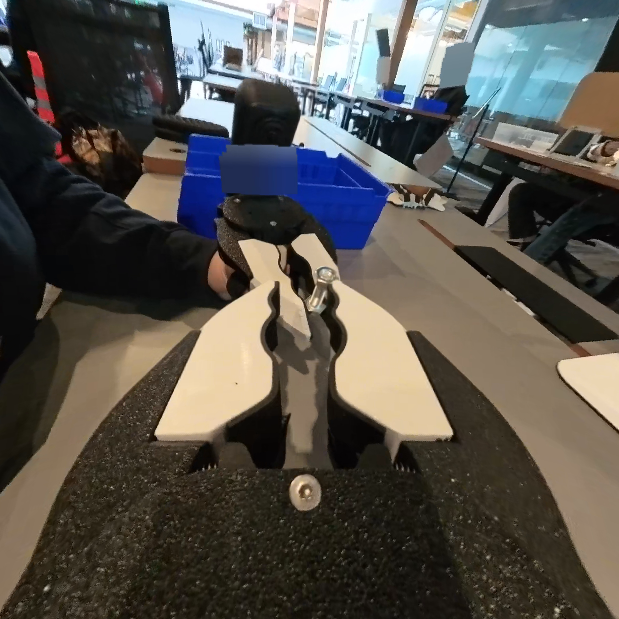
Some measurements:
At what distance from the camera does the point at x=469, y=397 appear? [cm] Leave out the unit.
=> 7.1
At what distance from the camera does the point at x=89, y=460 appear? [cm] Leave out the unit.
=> 5.6
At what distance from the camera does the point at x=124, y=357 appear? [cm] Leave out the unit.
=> 23.1
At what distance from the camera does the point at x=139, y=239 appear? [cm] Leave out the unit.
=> 26.5
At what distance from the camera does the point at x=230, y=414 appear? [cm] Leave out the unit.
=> 6.6
